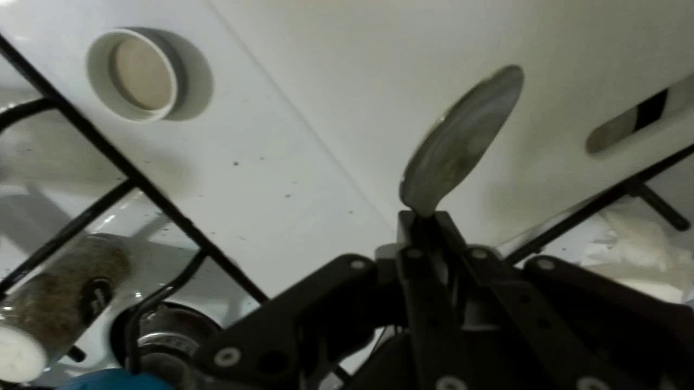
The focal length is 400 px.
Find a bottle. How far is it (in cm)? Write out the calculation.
Position in the image: (56, 304)
Endpoints: (32, 278), (80, 335)
Span in pixels = √((80 - 32)² + (335 - 278)²) = 75 px
Real span ≈ 4.2 cm
Distance from the camera = focal length × real span / span in pixels = 400 × 4.2 / 75 = 22.4 cm
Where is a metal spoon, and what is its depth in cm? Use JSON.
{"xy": [458, 138], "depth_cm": 13.8}
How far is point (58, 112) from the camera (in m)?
0.232
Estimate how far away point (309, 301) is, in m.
0.102
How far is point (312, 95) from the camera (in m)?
0.196
